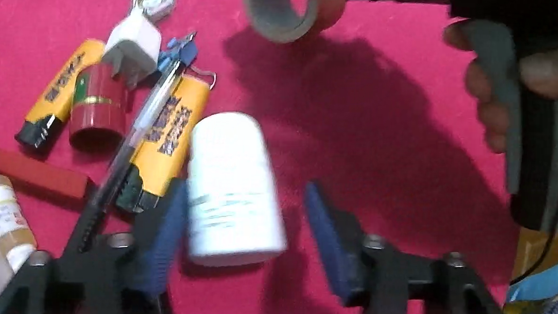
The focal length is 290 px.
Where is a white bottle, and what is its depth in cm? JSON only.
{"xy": [234, 213], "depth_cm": 10.0}
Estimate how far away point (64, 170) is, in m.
0.118
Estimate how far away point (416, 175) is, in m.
0.157
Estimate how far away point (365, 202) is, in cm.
14.4
